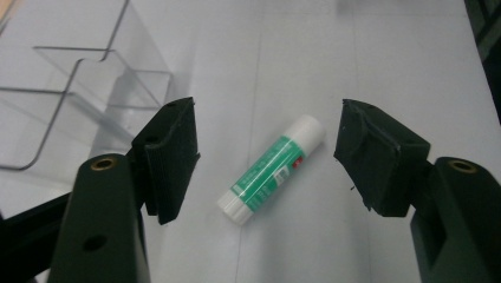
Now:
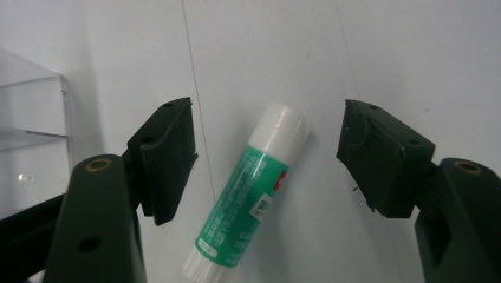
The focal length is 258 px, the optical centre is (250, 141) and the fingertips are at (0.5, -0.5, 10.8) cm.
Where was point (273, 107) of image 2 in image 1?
[301, 117]
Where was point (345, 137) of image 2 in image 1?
[342, 136]
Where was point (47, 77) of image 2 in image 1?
[162, 71]
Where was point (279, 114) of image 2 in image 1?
[303, 122]
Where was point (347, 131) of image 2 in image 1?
[345, 130]
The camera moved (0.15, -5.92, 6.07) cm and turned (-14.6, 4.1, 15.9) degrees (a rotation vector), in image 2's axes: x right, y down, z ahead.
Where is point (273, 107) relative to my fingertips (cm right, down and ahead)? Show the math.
Match in image 1: (301, 117)
Lens distortion: small
Without the rotation = (301, 117) rotated by (14.6, -4.1, -15.9) degrees = (266, 37)
Parallax in y = 37 − 107 = -70 px
Pixels from centre = 37 − 141 = -104 px
Depth = (focal length × move down − pixels from centre × move ahead) ÷ parallax = (258 × (-5.92) − (-104) × 6.07) ÷ (-70) = (-1527.36 − (-631.28)) ÷ (-70) = -896.08 ÷ (-70) = 12.8 cm
Right of the camera = (x − centre x) × depth ÷ focal length = (273 − 250) × 12.8 ÷ 258 = 1.1 cm
Down from the camera = (y − centre y) × depth ÷ focal length = (107 − 141) × 12.8 ÷ 258 = -1.7 cm
From the fingertips = (right, down, depth) − fingertips = (1.1, -1.7, 12.8) − (0.5, -0.5, 10.8) = (0.6, -1.2, 2.0) cm
If I closed now, would that point be between the fingertips? no
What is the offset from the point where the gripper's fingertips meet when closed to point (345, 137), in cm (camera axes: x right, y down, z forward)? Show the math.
Match in image 1: (342, 136)
Lens distortion: small
Without the rotation = (342, 136) rotated by (14.6, -4.1, -15.9) degrees = (312, 46)
Parallax in y = 46 − 137 = -91 px
Pixels from centre = 46 − 141 = -95 px
Depth = (focal length × move down − pixels from centre × move ahead) ÷ parallax = (258 × (-5.92) − (-95) × 6.07) ÷ (-91) = (-1527.36 − (-576.65)) ÷ (-91) = -950.71 ÷ (-91) = 10.4 cm
Right of the camera = (x − centre x) × depth ÷ focal length = (345 − 250) × 10.4 ÷ 258 = 3.8 cm
Down from the camera = (y − centre y) × depth ÷ focal length = (137 − 141) × 10.4 ÷ 258 = -0.2 cm
From the fingertips = (right, down, depth) − fingertips = (3.8, -0.2, 10.4) − (0.5, -0.5, 10.8) = (3.3, 0.3, -0.4) cm
If I closed now, would that point be between the fingertips? maybe
